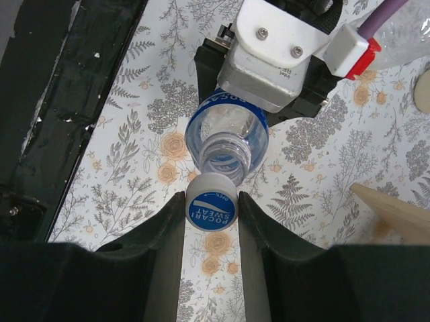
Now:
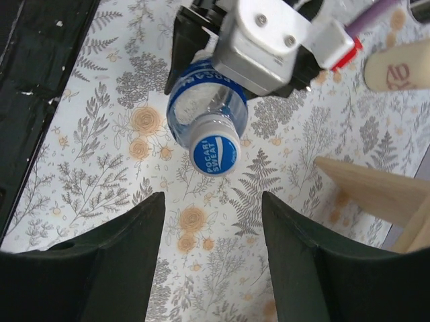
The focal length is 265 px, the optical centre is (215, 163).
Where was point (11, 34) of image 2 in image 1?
[55, 68]
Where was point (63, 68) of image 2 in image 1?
[99, 96]
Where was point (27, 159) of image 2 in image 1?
[65, 181]
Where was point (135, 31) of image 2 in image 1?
[167, 59]
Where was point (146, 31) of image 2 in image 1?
[178, 58]
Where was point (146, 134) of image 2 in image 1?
[174, 159]
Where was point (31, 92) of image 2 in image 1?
[70, 120]
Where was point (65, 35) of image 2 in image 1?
[101, 66]
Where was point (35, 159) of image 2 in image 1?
[71, 181]
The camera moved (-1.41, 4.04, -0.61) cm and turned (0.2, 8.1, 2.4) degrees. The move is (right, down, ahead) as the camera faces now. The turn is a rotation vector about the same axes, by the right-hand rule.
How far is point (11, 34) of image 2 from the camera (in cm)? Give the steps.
In image 1: (55, 68)
Lens distortion: small
Without the rotation = (55, 68) rotated by (-0.2, -8.1, -2.4) degrees = (-5, 67)
Disparity in y = 67 - 34 = 33 px
Pixels from centre = 67 - 163 = -96 px
Depth = (focal length * move down - pixels from centre * move ahead) / disparity = (265 * 4.04 - (-96) * (-0.61)) / 33 = (1070.6 - 58.56) / 33 = 1012.04 / 33 = 30.7 cm
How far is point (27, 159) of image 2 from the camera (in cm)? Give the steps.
In image 1: (65, 181)
Lens distortion: small
Without the rotation = (65, 181) rotated by (-0.2, -8.1, -2.4) degrees = (12, 191)
Disparity in y = 191 - 159 = 32 px
Pixels from centre = 191 - 163 = 28 px
Depth = (focal length * move down - pixels from centre * move ahead) / disparity = (265 * 4.04 - 28 * (-0.61)) / 32 = (1070.6 - (-17.08)) / 32 = 1087.68 / 32 = 34.0 cm
